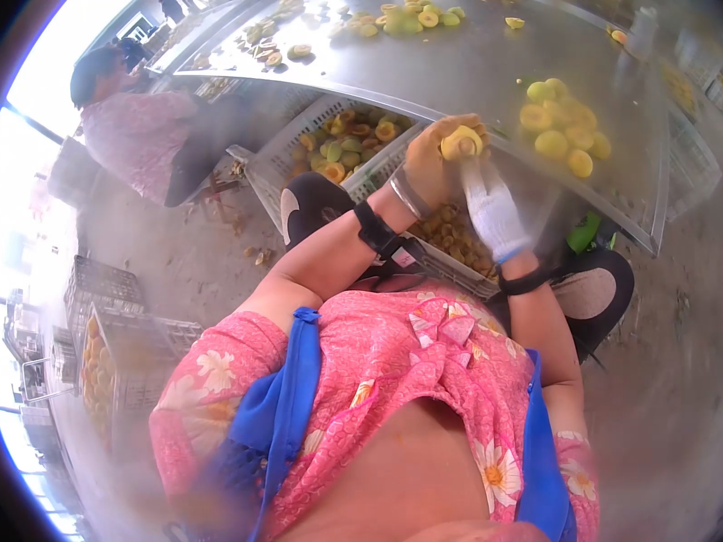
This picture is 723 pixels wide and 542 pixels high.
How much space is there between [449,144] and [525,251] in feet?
0.571

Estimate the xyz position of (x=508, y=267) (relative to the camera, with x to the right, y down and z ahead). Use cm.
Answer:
(18.1, -0.5, 31.0)

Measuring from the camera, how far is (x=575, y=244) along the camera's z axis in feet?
1.961

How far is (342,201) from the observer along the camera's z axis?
0.519 metres

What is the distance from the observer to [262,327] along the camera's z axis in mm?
218

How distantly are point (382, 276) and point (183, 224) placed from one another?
1.266 meters

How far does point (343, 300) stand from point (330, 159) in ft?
1.782

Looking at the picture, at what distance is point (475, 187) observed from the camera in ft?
1.030

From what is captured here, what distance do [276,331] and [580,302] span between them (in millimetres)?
390

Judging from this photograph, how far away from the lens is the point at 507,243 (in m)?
0.304

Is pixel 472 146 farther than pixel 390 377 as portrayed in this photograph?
Yes

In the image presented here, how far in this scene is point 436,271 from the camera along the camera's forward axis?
2.630 ft

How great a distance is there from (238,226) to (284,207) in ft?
2.218

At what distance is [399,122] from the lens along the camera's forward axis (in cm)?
76.4

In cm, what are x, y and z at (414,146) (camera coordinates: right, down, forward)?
(6.4, -15.7, 31.8)

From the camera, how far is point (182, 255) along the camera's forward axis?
3.730 feet

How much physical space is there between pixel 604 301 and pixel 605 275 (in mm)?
39

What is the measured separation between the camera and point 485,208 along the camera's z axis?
30.5 cm

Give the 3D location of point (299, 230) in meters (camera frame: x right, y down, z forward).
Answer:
(-0.113, -0.073, 0.489)
